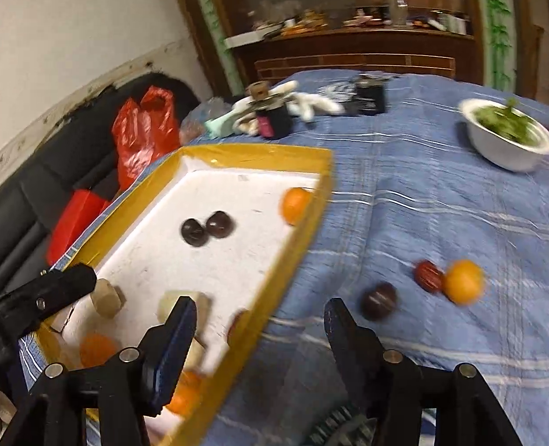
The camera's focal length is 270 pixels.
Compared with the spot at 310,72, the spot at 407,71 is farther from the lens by 0.262m.
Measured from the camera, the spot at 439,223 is 0.224m away.
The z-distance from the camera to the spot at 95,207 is 0.722m.
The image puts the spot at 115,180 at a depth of 1.041m.
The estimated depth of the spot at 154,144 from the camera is 0.829m.
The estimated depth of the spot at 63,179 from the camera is 0.861m.
